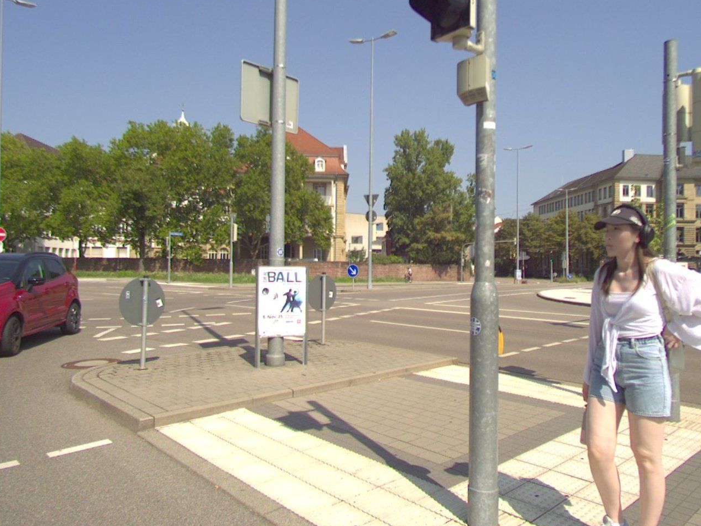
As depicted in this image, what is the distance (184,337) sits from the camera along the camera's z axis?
11.4 meters

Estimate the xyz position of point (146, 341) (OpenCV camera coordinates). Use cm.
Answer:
(-394, 147, 1077)

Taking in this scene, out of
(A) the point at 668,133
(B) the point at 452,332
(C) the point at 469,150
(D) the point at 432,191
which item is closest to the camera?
(C) the point at 469,150

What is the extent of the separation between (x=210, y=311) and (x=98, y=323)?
136 inches

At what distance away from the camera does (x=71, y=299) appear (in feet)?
36.5

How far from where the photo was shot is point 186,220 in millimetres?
68658

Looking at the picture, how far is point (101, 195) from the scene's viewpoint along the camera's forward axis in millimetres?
65761

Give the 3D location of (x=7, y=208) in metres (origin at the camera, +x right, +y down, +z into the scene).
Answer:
(-39.76, -6.14, 64.44)

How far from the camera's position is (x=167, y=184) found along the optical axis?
211 feet

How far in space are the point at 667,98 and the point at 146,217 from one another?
4909 centimetres

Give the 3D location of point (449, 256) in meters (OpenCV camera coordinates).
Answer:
(13.65, -0.78, 75.40)

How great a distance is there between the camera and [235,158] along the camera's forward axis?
6983 centimetres

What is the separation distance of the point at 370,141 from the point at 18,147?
67.1m

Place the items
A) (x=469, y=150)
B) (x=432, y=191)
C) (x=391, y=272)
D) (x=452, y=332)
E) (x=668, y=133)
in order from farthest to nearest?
1. (x=432, y=191)
2. (x=391, y=272)
3. (x=452, y=332)
4. (x=668, y=133)
5. (x=469, y=150)

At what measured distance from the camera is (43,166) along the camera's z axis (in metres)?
65.6

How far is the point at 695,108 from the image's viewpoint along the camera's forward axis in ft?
17.0

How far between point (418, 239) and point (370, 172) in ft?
167

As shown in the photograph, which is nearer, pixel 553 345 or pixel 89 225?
pixel 553 345

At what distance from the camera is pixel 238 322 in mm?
13934

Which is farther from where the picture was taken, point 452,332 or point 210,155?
point 210,155

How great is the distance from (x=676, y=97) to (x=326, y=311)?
18.5 ft

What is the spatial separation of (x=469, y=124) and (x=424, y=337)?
27.0 ft

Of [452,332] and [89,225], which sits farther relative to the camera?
[89,225]
